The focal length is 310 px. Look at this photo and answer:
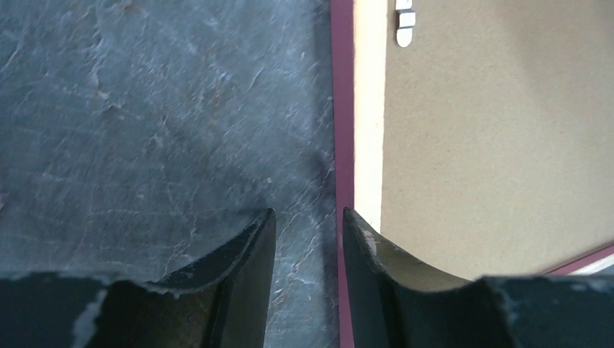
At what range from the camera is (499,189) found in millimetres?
201

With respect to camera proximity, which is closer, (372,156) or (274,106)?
(274,106)

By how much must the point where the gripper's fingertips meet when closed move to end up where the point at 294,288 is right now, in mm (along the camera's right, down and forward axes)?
(-8, 45, 28)

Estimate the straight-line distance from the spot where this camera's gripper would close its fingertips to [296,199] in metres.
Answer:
0.01

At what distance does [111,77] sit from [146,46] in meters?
0.02

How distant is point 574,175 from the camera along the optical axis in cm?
23.0

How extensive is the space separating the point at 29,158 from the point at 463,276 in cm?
25.1

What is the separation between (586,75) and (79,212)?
285mm

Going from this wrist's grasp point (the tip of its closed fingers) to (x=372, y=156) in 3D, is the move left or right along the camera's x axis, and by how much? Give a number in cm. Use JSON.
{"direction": "right", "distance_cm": 3.2}

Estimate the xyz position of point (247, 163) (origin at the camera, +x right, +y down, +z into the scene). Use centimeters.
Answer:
(-2.9, -0.5, 14.0)

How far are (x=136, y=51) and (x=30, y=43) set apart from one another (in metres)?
0.03

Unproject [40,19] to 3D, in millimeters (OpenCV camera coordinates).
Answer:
(-85, -49, 98)

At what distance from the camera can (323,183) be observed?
0.16 metres

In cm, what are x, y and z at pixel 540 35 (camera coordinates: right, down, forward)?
(12.5, -7.6, 17.0)

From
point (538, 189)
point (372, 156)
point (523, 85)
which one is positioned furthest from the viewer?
point (538, 189)

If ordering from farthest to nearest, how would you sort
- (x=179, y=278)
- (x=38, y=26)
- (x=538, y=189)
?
1. (x=538, y=189)
2. (x=38, y=26)
3. (x=179, y=278)

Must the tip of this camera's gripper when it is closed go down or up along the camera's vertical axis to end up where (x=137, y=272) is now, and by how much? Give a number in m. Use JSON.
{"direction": "down", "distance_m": 0.025}

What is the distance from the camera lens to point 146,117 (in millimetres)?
119

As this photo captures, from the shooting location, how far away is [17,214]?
114mm

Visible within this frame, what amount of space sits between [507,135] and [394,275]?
0.520 ft

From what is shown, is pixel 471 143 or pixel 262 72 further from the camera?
pixel 471 143

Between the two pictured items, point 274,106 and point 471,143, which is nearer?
point 274,106

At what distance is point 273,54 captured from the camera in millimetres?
128

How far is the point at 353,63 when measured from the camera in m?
0.13

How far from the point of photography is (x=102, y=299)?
3.2 centimetres

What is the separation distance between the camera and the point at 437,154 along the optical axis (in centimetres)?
17.2

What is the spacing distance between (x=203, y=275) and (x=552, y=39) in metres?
0.21
